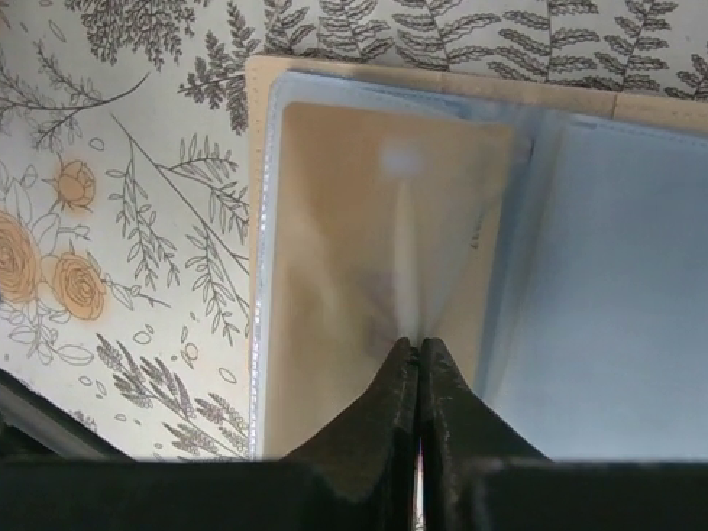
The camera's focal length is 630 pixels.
Looking at this photo, what's the depth of point (164, 117)?
A) 5.6 in B) 8.2 in C) 12.1 in
B) 8.2 in
State how much farther from the camera point (194, 402) is than point (705, 3).
A) 1.2 in B) 0.6 in C) 2.3 in D) 4.3 in
D) 4.3 in
Checking: how far is point (139, 103) from point (164, 117)? In inches, please.
0.4 in
Point (672, 404) — depth?
A) 44.7 in B) 11.2 in C) 22.3 in D) 5.6 in
D) 5.6 in
